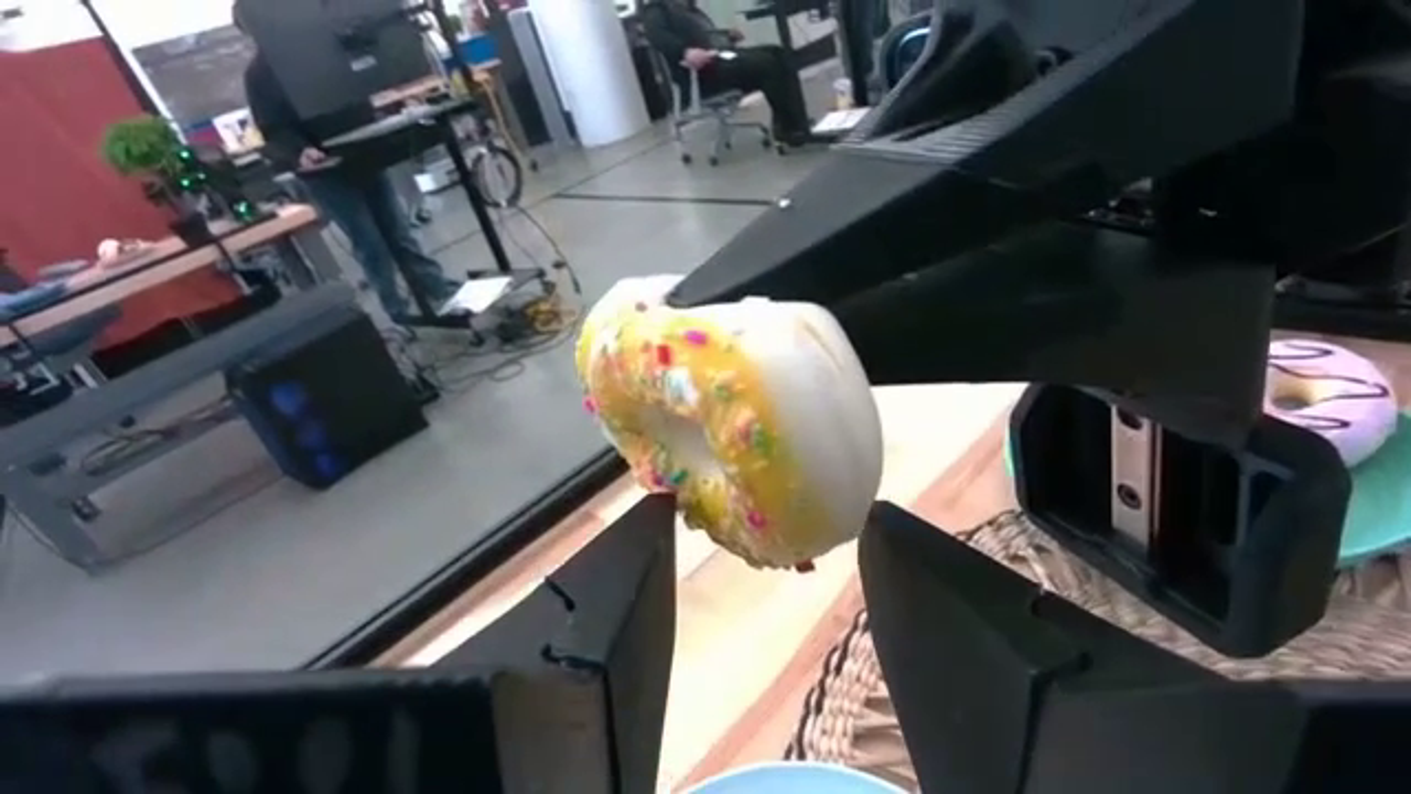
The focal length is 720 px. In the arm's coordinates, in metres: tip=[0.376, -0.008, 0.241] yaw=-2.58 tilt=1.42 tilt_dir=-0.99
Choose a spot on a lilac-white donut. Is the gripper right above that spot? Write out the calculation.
Lilac-white donut: pixel (1328, 398)
Going straight down, the gripper lands at: (777, 528)
Error right in the picture ≈ 0.303 m
Error up in the picture ≈ 0.252 m
Picture right, in the arm's axes = (cos(yaw), sin(yaw)) = (cos(-2.58), sin(-2.58)) = (-0.846, -0.533)
Picture up, in the arm's axes = (-sin(yaw), cos(yaw)) = (0.533, -0.846)
Move = error right × picture right + error up × picture up = 0.303 × (-0.846, -0.533) + 0.252 × (0.533, -0.846) = (-0.122, -0.375) m
Target = tip + move = (0.376, -0.008) + (-0.122, -0.375) = (0.254, -0.383) m
Length of the move = √((-0.122)² + (-0.375)²) = 0.394 m
Lined up (within 0.02 m)? 0.394 ≥ 0.02, so no
